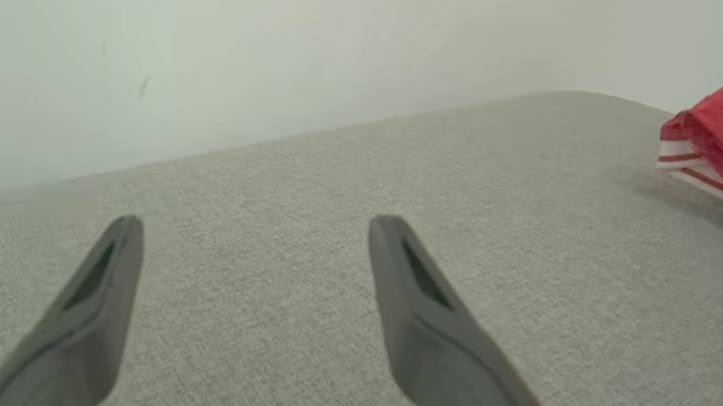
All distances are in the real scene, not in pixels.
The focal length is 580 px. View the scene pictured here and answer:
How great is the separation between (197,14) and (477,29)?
304 millimetres

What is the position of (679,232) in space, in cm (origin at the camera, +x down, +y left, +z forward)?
(1.4, -15.7, 32.0)

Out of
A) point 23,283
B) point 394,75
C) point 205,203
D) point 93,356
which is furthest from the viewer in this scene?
point 394,75

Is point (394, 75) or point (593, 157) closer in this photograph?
point (593, 157)

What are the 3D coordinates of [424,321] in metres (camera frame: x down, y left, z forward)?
(0.016, -0.008, 0.083)

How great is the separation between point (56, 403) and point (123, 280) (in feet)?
0.077

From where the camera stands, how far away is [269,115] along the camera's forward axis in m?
0.508

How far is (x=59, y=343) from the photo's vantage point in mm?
72

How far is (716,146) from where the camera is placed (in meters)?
0.332

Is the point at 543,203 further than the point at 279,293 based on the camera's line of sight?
Yes

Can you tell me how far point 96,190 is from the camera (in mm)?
270

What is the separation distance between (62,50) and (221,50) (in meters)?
0.128

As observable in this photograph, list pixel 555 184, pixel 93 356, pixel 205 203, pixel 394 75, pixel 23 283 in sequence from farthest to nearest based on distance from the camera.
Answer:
1. pixel 394 75
2. pixel 555 184
3. pixel 205 203
4. pixel 23 283
5. pixel 93 356

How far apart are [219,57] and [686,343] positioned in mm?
365

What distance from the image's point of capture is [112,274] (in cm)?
8.5

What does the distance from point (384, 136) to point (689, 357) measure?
22.0 centimetres

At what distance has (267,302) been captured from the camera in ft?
0.671

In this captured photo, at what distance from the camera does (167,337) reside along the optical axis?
0.179 meters

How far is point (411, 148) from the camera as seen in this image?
1.248ft

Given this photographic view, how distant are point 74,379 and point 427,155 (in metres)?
0.313

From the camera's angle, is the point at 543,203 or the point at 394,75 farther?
the point at 394,75

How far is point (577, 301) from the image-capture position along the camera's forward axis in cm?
24.3

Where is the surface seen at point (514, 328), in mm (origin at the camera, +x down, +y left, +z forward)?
(45, -53, 219)
